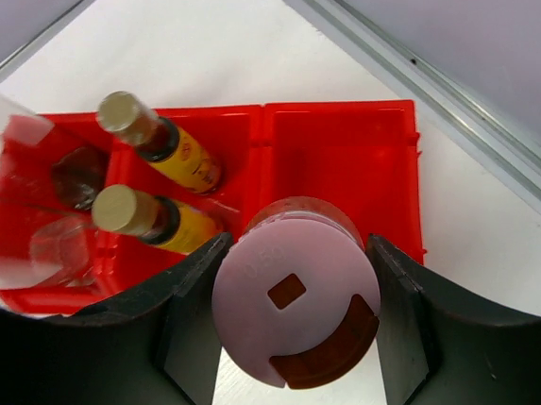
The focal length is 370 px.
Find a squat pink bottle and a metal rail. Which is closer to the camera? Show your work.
Squat pink bottle: at (294, 305), depth ≈ 9.8 cm
Metal rail: at (453, 107), depth ≈ 37.5 cm
Depths: 9.8 < 37.5
Answer: squat pink bottle
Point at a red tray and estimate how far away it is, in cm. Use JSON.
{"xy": [340, 154], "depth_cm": 35.2}
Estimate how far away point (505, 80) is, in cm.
34.2
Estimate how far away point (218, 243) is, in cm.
13.1
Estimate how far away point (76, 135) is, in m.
0.334
